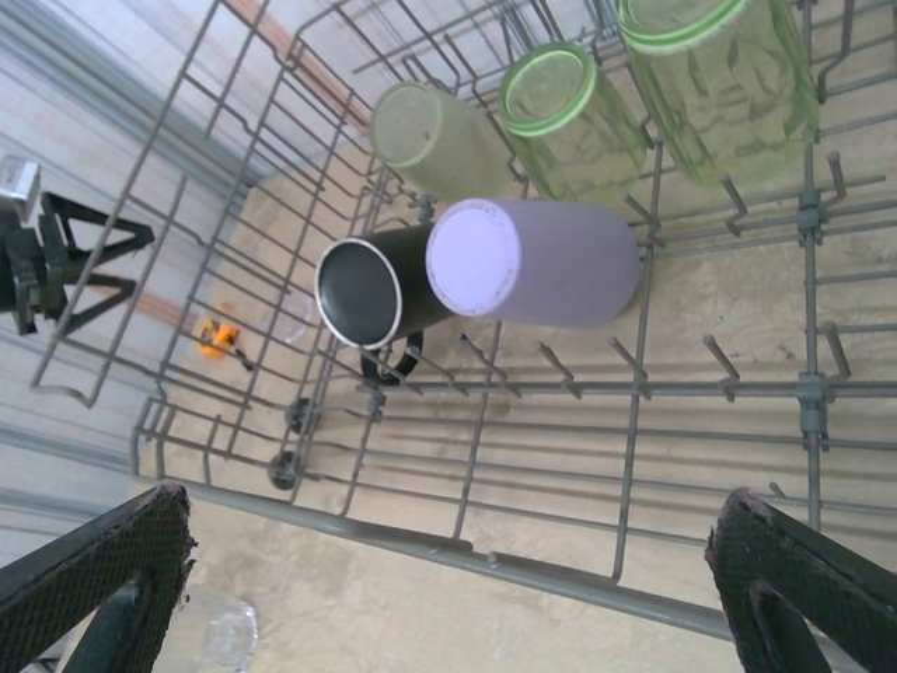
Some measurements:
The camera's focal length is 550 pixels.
Input: To put the black cup at <374, 295> on the opposite side of the pale lavender cup at <534, 262> in the camera's view, should it be moved left or right?
Output: right
Input: Taking x as the pixel column, increasing rightward, which object would argmin over x return: the pale lavender cup at <534, 262> or the black cup at <374, 295>?
Output: the black cup
